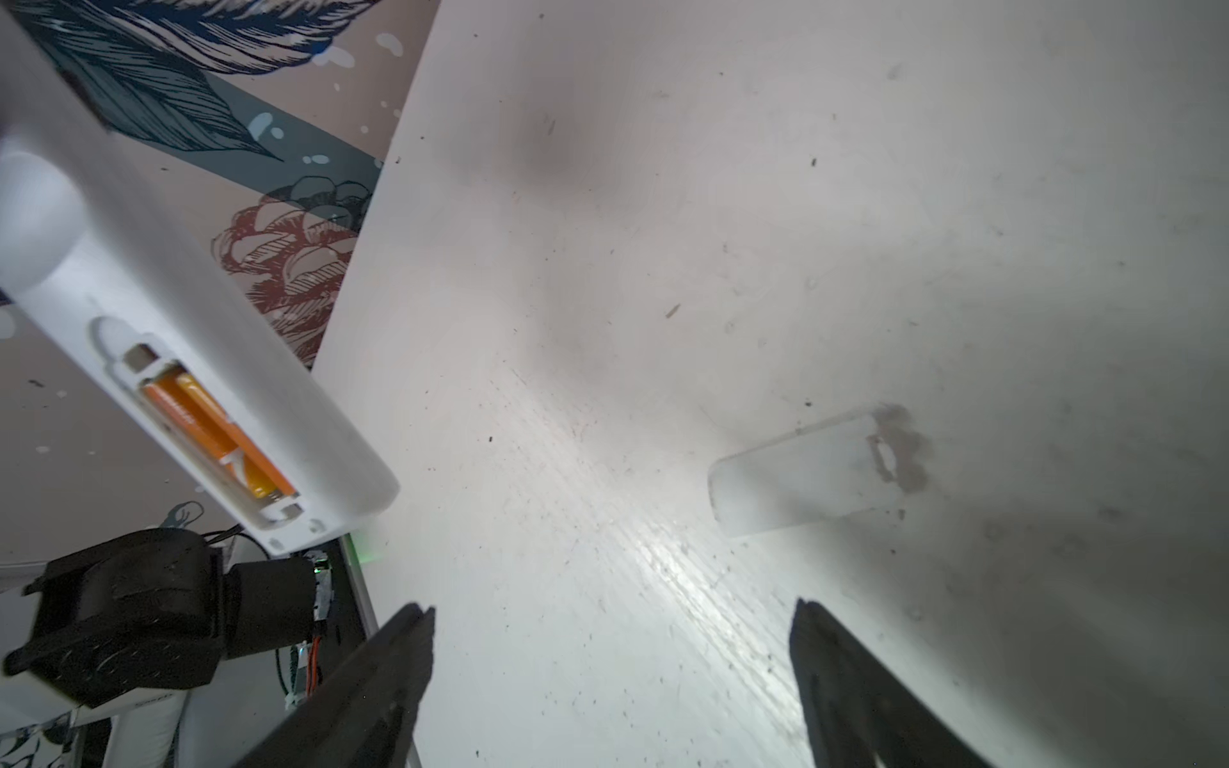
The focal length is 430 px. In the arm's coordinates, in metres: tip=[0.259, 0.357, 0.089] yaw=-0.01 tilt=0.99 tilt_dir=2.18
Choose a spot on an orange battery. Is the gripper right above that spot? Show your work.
Orange battery: pixel (185, 379)
Where the gripper would land: (752, 582)
Offset right in the picture ≈ -0.095 m
Offset up in the picture ≈ 0.055 m
Picture right, in the arm's axes = (cos(yaw), sin(yaw)) = (cos(-0.01), sin(-0.01)) = (1.000, -0.010)
Picture up, in the arm's axes = (-sin(yaw), cos(yaw)) = (0.010, 1.000)
Move = offset right * picture right + offset up * picture up = -0.095 * (1.000, -0.010) + 0.055 * (0.010, 1.000) = (-0.094, 0.056) m
New position = tip + move = (0.259, 0.357) + (-0.094, 0.056) = (0.165, 0.413) m
Distance to move = sqrt((-0.094)^2 + 0.056^2) = 0.109 m
Lined up (within 0.02 m)? 0.109 >= 0.02, so no
